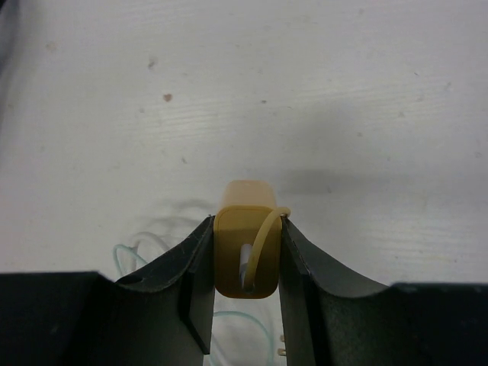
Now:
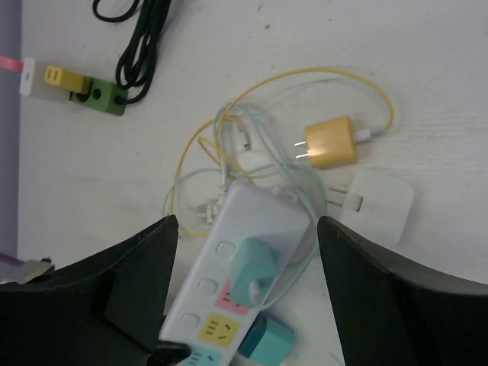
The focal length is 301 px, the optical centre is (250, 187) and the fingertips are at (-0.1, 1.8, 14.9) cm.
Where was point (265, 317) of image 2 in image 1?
out of view
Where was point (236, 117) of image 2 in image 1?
[144, 239]
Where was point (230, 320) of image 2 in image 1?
out of view
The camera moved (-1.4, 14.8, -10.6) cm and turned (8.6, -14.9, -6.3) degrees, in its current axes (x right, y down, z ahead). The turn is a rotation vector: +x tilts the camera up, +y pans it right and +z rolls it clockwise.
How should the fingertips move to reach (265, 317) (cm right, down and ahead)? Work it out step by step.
In image 1: out of view, so can't triangulate
Estimated depth: about 32.0 cm
Right of the camera = (x - centre x) * depth / focal length = (265 - 250) * 32.0 / 301 = 1.6 cm
Down from the camera = (y - centre y) * depth / focal length = (317 - 187) * 32.0 / 301 = 13.8 cm
Offset = (right, down, depth) - fingertips = (1.6, 13.8, 32.0) - (-0.1, 1.8, 14.9) = (1.7, 12.0, 17.1) cm
Is that point where the fingertips would close? no
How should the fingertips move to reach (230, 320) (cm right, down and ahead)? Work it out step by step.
In image 1: out of view, so can't triangulate
Estimated depth: about 29.2 cm
Right of the camera = (x - centre x) * depth / focal length = (230 - 250) * 29.2 / 301 = -1.9 cm
Down from the camera = (y - centre y) * depth / focal length = (320 - 187) * 29.2 / 301 = 12.9 cm
Offset = (right, down, depth) - fingertips = (-1.9, 12.9, 29.2) - (-0.1, 1.8, 14.9) = (-1.8, 11.1, 14.3) cm
Is that point where the fingertips would close? no
